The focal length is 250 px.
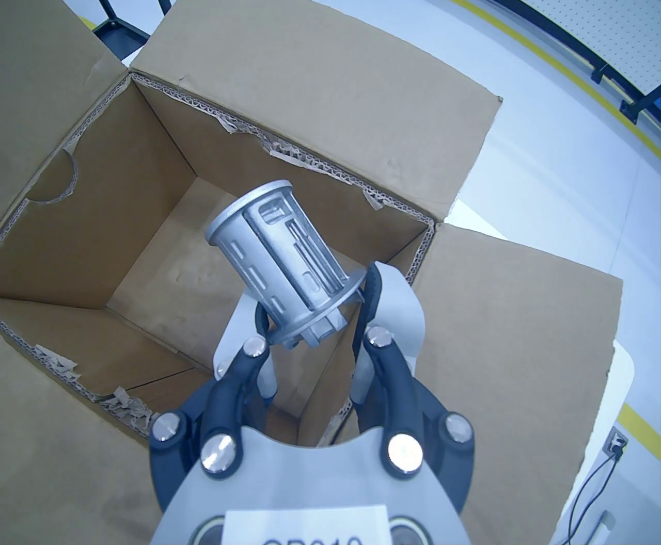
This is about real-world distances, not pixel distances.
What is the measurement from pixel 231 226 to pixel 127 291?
316 millimetres

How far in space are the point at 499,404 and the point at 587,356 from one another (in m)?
0.061

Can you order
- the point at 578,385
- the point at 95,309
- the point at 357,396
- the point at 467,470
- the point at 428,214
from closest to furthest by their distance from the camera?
the point at 467,470
the point at 357,396
the point at 578,385
the point at 428,214
the point at 95,309

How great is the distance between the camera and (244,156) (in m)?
0.238

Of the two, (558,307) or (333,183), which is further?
(333,183)

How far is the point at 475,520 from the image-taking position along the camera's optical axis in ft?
0.403

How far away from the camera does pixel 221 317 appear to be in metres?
0.314

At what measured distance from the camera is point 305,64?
0.208 metres

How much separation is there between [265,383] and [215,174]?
0.300 meters

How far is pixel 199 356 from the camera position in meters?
0.303

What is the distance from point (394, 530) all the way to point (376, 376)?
1.48 inches

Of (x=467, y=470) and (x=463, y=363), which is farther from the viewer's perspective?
(x=463, y=363)

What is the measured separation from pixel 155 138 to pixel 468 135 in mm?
300

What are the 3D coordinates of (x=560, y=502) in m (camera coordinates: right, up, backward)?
(0.124, -0.119, -0.115)

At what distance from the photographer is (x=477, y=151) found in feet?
0.636

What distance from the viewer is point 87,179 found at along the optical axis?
0.216 metres

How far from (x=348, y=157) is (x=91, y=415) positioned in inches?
9.68

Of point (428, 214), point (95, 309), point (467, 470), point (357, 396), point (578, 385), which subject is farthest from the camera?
point (95, 309)

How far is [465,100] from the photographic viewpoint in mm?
198

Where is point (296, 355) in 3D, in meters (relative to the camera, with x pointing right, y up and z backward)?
(-0.034, -0.101, -0.308)

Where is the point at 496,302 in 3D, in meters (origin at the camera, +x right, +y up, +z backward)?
(0.114, -0.019, -0.162)

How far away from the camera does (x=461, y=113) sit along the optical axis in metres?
0.197
